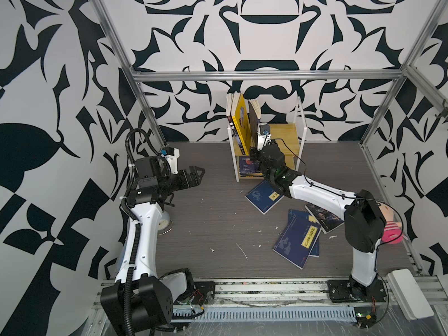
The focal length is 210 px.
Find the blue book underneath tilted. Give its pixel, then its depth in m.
(305, 216), 0.937 m
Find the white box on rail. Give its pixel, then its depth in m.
(405, 289), 0.721 m
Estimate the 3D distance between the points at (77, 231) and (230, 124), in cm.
60.4
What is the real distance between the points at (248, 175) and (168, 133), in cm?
57.0
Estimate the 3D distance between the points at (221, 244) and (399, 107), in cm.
102.4
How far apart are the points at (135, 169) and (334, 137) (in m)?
1.07
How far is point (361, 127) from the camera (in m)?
1.21
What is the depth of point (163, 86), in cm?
102.4
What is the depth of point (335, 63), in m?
0.94
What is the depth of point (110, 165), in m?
0.85
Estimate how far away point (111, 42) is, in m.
0.83
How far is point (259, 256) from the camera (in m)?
0.84
